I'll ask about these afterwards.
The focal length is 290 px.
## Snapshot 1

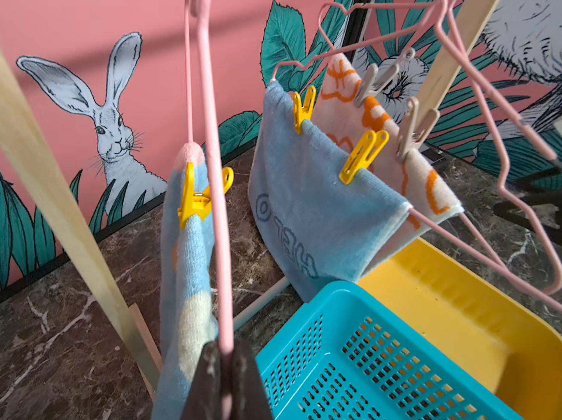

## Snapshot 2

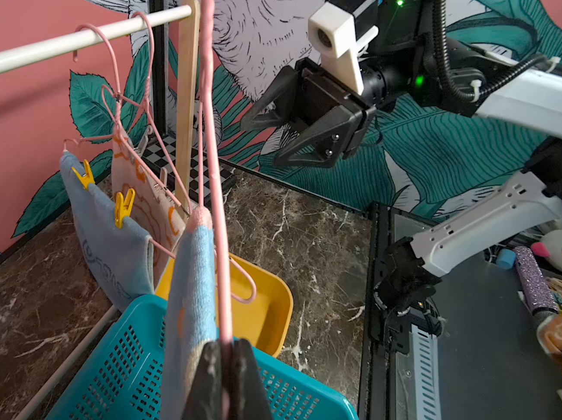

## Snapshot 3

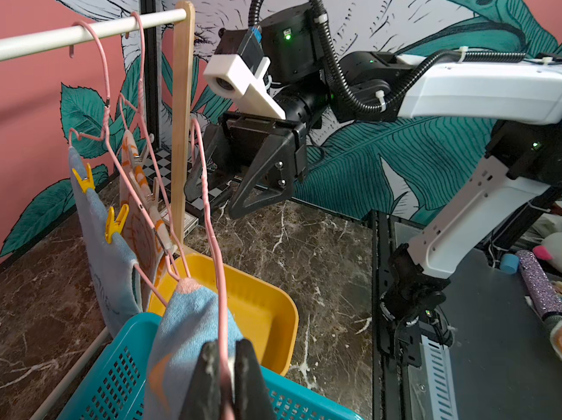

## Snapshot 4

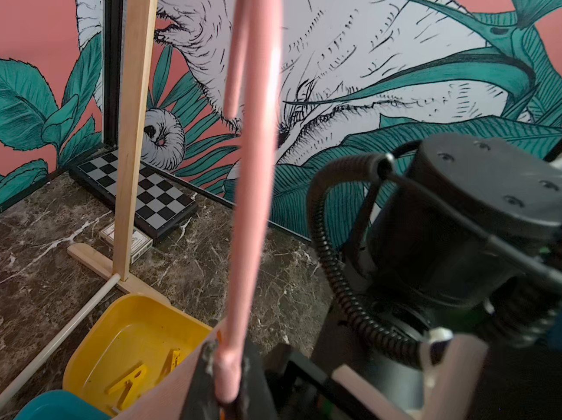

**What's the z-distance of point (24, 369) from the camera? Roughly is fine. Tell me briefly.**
Looks like 33cm.

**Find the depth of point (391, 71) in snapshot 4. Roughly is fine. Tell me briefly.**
60cm.

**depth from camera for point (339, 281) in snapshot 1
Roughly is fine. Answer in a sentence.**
That's 38cm.

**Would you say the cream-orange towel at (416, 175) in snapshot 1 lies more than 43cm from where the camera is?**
No

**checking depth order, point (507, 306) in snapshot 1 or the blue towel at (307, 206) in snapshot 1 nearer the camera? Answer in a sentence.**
The nearer one is the blue towel at (307, 206) in snapshot 1.

